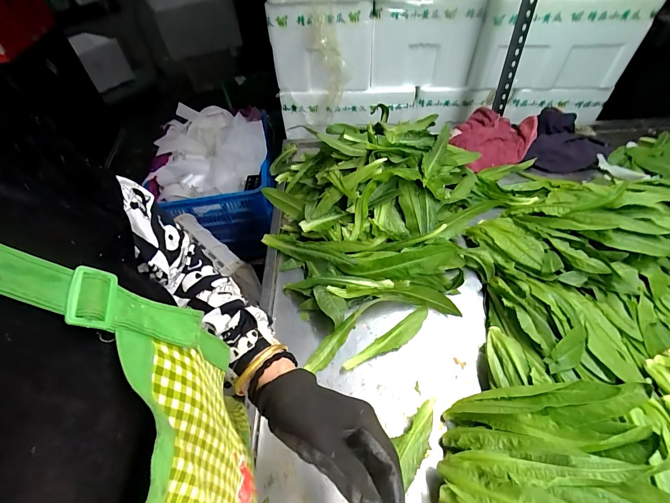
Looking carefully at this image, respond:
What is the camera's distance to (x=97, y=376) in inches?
6.53

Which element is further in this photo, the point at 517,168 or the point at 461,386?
the point at 517,168

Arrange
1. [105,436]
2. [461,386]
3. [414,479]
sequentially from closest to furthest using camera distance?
[105,436]
[414,479]
[461,386]

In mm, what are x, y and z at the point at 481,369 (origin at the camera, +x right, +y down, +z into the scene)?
(214, 171, 488)

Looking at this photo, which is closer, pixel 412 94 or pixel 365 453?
pixel 365 453

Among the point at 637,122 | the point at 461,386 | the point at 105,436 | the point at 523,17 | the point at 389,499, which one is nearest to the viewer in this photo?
the point at 105,436

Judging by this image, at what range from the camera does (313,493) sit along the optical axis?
1.342ft

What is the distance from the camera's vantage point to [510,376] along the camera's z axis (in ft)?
1.415

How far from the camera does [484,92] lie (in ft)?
3.188

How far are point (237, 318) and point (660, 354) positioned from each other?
0.519 meters

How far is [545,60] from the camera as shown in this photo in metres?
0.925

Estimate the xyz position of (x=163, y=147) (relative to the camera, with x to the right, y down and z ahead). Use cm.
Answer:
(-65.2, -39.3, 126.8)

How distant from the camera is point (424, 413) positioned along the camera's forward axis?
0.448 metres

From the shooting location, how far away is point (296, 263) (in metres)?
0.619

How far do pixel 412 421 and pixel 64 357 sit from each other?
407 millimetres

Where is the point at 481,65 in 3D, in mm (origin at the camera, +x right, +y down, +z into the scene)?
(440, -556, 1001)

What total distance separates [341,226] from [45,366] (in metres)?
0.490

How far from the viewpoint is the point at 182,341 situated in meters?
0.214

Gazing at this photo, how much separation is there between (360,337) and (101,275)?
1.354 feet

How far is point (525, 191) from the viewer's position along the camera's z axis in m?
0.700

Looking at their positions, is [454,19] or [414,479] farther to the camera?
[454,19]

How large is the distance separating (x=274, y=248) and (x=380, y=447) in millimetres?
433

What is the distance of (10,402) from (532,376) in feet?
1.570
